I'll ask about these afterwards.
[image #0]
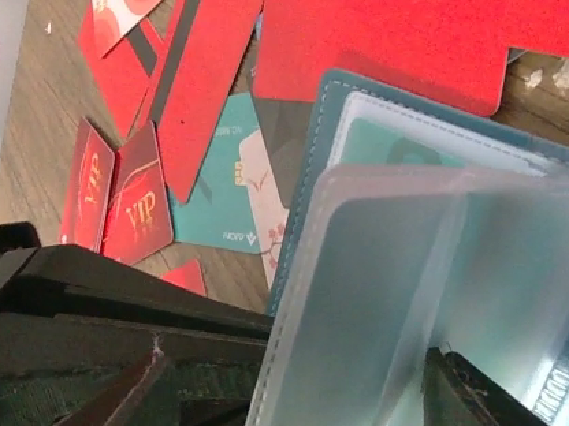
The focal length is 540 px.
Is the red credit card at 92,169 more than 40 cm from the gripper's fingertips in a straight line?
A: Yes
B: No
B

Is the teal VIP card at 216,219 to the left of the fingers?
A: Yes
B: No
A

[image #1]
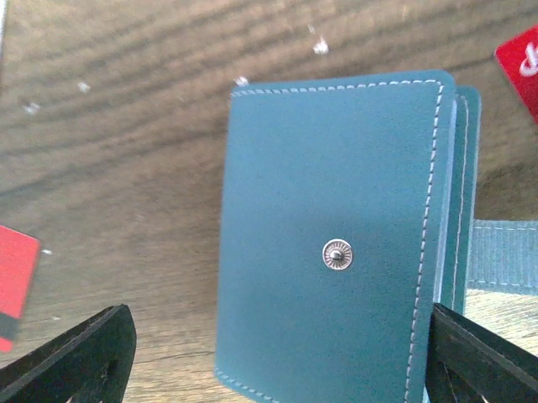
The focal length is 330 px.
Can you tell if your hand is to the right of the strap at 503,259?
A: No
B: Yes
A

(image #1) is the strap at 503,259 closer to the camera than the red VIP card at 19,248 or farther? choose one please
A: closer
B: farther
A

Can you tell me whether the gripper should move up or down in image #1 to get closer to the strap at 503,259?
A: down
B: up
B

